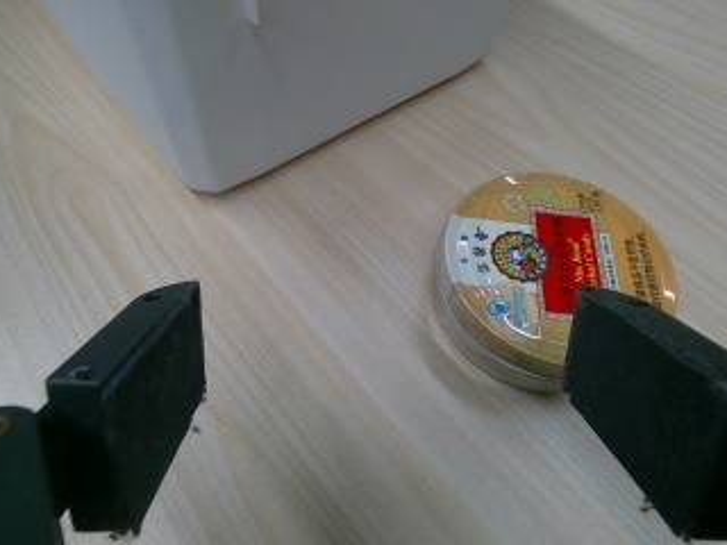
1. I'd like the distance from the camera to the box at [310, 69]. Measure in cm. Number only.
15.9
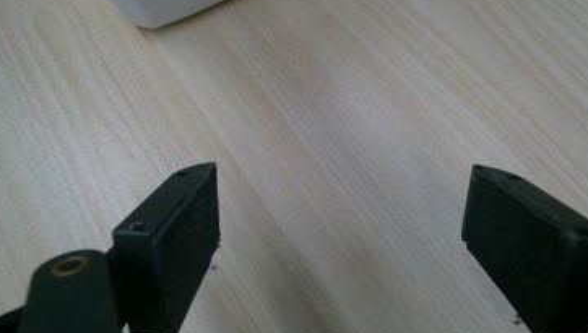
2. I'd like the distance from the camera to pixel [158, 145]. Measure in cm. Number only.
14.8
